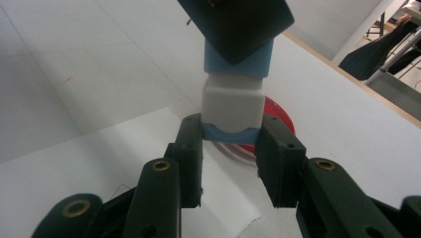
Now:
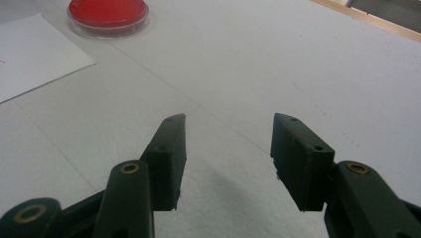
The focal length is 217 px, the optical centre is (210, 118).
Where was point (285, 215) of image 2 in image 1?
out of view
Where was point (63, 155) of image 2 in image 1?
out of view
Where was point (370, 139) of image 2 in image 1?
out of view
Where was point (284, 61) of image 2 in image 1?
out of view
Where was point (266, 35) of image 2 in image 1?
[404, 178]
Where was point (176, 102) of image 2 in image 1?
out of view
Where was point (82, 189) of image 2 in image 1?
out of view
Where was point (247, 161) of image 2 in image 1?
out of view
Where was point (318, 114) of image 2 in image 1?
out of view
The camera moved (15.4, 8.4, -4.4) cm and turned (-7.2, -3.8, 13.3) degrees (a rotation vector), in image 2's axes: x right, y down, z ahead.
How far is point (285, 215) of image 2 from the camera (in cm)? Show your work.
In image 1: out of view, so can't triangulate
Depth by eye ≈ 12.7 cm
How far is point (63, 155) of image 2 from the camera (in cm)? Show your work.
In image 1: out of view, so can't triangulate
Depth by eye ≈ 13.3 cm
